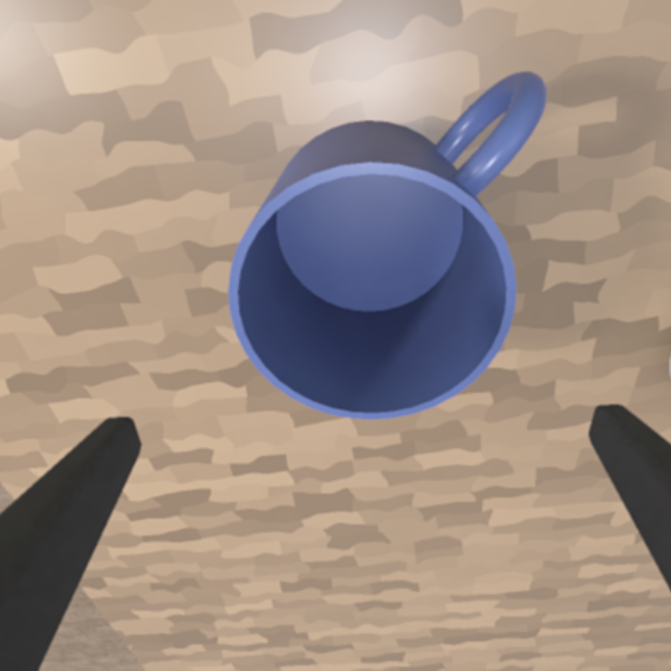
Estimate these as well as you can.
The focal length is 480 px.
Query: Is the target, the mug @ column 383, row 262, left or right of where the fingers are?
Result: right
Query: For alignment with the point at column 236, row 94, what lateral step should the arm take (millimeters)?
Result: 49 millimeters left
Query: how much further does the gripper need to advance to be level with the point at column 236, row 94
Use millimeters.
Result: 145 millimeters
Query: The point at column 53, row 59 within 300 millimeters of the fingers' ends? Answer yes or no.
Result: yes
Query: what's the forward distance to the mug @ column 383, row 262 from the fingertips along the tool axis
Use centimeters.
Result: 14.1 centimeters
